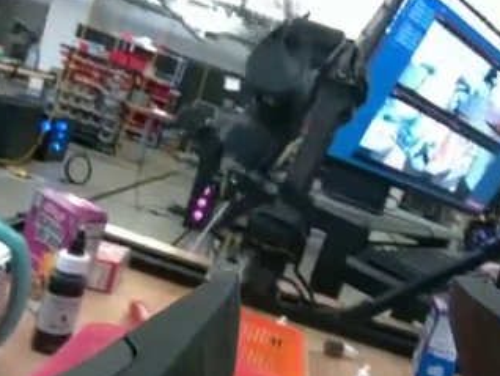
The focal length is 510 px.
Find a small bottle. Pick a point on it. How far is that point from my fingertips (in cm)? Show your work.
Where the fingertips would meet: at (347, 295), depth ~ 11.0 cm
Small bottle: at (66, 280), depth ~ 44.8 cm
Forward = object depth - fingertip depth = 44.8 - 11.0 = 33.8 cm
Right of the fingertips ~ -21.6 cm
Down from the fingertips ~ 4.7 cm
Total distance = sqrt(forward**2 + right**2 + down**2) = sqrt(33.8**2 + (-21.6)**2 + 4.7**2) = 40.4 cm
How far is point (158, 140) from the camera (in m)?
4.115
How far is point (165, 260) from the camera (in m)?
0.600
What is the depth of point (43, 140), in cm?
354.7
